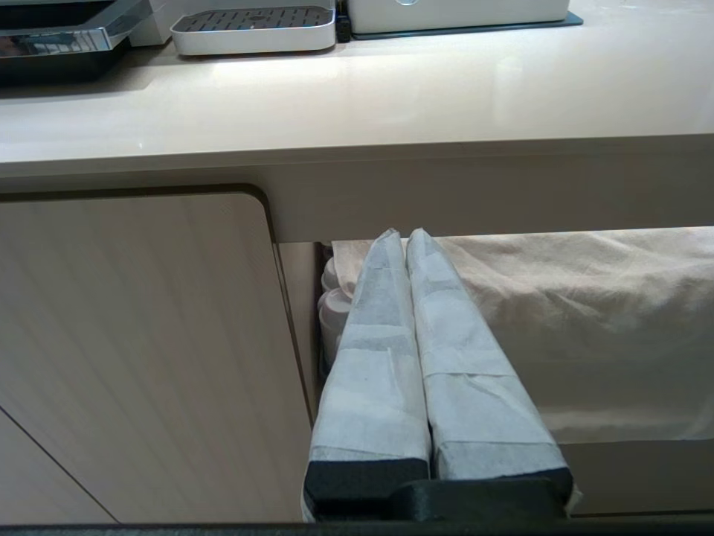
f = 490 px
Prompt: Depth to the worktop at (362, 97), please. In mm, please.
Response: Approx. 468 millimetres.

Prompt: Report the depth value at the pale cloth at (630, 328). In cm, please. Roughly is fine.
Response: Approx. 71 centimetres.

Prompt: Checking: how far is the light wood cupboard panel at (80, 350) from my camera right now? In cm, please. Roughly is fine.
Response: Approx. 56 centimetres.

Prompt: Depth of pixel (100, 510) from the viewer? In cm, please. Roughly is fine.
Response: Approx. 88 centimetres.

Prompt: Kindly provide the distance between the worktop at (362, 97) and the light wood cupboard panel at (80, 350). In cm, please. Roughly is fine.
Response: Approx. 43 centimetres.

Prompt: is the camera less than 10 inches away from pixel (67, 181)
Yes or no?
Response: No.

